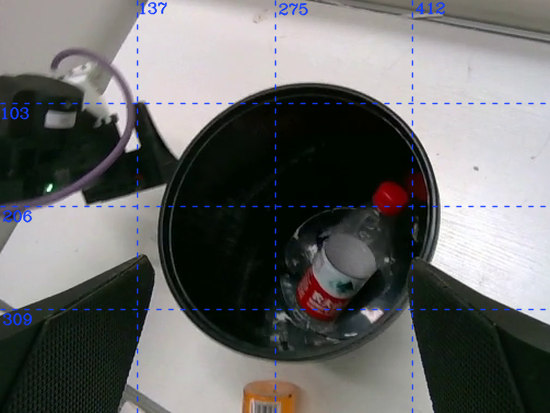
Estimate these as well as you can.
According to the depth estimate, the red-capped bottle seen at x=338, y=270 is 46 centimetres from the camera.
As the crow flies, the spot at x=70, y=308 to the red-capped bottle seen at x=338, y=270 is 38 centimetres.
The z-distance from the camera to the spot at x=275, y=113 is 41 centimetres.
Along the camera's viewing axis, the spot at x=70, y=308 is 10 centimetres out.
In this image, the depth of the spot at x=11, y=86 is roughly 37 centimetres.
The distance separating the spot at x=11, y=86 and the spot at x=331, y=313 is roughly 39 centimetres.
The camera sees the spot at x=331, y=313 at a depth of 51 centimetres.
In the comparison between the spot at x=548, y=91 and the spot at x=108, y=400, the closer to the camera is the spot at x=108, y=400.
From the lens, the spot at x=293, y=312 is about 54 centimetres away.
